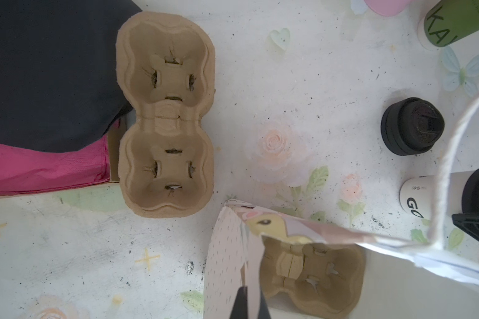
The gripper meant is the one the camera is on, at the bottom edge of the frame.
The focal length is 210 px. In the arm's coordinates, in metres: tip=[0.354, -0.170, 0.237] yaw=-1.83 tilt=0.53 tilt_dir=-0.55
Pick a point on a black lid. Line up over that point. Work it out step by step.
Black lid: at (412, 123)
Spot straight below the gripper: (223, 223)
Gap right in the picture ≈ 0.297 m
Gap up in the picture ≈ 0.144 m
Picture right, in the arm's axes = (cos(yaw), sin(yaw)) = (cos(-1.83), sin(-1.83)) = (-0.256, -0.967)
Picture up, in the arm's axes = (-sin(yaw), cos(yaw)) = (0.967, -0.256)
Move = gap right × picture right + gap up × picture up = 0.297 × (-0.256, -0.967) + 0.144 × (0.967, -0.256) = (0.063, -0.324) m
Target = tip + move = (0.354, -0.170) + (0.063, -0.324) = (0.417, -0.494) m
Length of the move = √(0.063² + (-0.324)²) = 0.330 m
Already lined up (within 0.02 m)? 0.330 ≥ 0.02, so no
